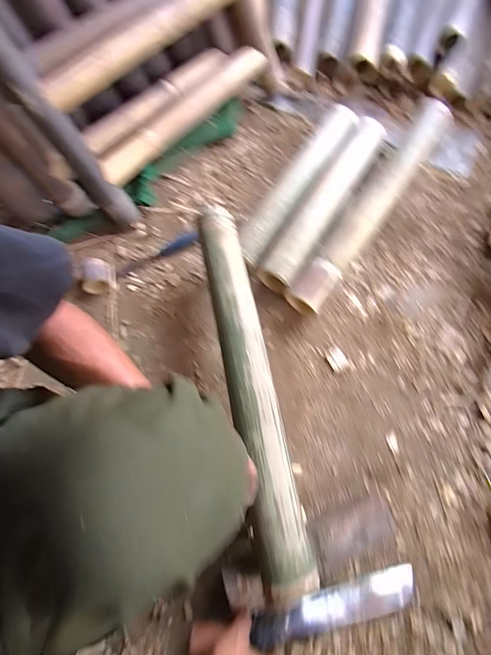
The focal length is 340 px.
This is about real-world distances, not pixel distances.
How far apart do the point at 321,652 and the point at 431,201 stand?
89.1cm

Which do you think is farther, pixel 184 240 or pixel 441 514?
pixel 184 240

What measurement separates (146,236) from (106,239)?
87 millimetres

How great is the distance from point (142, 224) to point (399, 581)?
841 millimetres

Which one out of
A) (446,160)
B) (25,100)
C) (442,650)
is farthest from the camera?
(446,160)

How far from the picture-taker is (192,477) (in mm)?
167

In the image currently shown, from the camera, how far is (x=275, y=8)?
975 millimetres

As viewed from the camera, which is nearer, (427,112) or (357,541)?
(357,541)

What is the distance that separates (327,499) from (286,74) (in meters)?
1.016

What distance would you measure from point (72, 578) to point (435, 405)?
2.143 ft

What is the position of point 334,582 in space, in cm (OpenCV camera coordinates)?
(14.7, 40.7, 55.1)

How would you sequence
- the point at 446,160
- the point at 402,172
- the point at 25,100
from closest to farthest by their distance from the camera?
1. the point at 25,100
2. the point at 402,172
3. the point at 446,160

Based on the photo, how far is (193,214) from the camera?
811mm

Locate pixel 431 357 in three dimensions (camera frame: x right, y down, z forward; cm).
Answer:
(37.6, 5.8, 65.3)

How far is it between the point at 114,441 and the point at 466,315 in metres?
0.733

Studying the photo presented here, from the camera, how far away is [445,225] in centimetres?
75.4

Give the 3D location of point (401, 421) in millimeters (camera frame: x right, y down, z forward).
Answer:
(296, 175, 622)

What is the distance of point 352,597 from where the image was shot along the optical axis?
0.531 meters

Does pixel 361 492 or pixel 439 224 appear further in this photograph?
pixel 439 224

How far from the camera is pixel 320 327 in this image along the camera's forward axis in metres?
0.685

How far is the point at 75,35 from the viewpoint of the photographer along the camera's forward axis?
0.640 meters

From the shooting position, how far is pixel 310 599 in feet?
1.770

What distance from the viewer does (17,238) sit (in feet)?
0.896
